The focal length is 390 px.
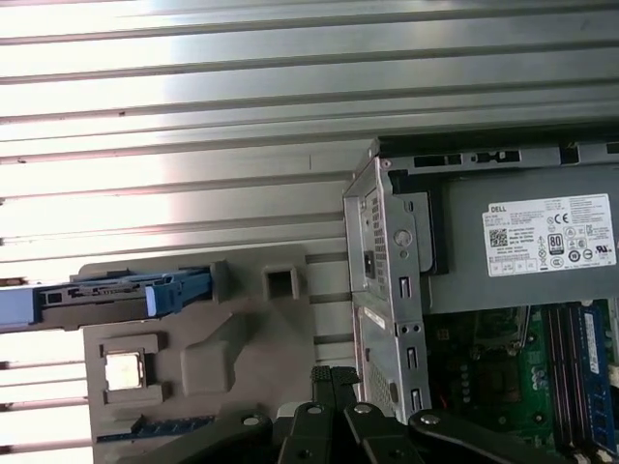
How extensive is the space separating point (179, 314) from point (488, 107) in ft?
1.22

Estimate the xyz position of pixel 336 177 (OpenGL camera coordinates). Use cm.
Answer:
(2.9, 5.9, -38.3)

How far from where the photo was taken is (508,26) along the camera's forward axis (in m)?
0.40

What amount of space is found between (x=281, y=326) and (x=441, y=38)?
0.34 meters

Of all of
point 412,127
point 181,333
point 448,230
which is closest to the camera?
point 448,230

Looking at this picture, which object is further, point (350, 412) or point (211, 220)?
point (211, 220)

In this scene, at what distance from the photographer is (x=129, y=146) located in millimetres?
381

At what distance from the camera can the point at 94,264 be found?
0.37 meters

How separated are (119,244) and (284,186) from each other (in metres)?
0.17

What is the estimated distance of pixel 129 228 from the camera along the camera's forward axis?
377 millimetres

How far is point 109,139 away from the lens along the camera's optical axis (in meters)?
0.38

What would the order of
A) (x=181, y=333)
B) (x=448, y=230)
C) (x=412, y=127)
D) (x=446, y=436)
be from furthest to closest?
(x=412, y=127)
(x=181, y=333)
(x=448, y=230)
(x=446, y=436)

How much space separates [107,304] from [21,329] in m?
0.05

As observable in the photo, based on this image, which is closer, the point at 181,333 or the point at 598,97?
the point at 181,333

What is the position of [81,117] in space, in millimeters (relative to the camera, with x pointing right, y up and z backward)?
(-226, 119, -381)

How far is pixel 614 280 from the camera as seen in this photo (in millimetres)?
223

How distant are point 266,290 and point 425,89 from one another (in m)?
0.26

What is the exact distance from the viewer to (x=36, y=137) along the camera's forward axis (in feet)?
1.25

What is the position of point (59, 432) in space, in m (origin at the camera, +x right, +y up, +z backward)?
(-0.239, -0.190, -0.366)

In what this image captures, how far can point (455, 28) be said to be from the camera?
1.292 feet

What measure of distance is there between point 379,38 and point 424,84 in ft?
0.22

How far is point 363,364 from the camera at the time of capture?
327mm
